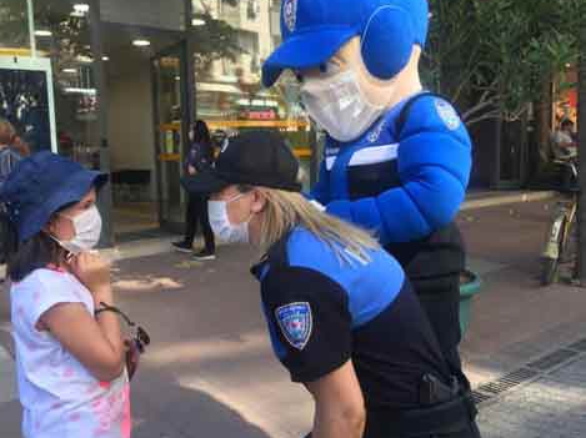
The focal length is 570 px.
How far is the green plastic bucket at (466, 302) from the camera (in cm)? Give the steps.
Edge pixels: (474, 271), (461, 336)
Real size ≈ 39.8 cm
Apparent size = √((474 − 461)² + (336 − 271)²) = 66 px
Distance = focal length × real size / apparent size = 570 × 39.8 / 66 = 343.7 cm
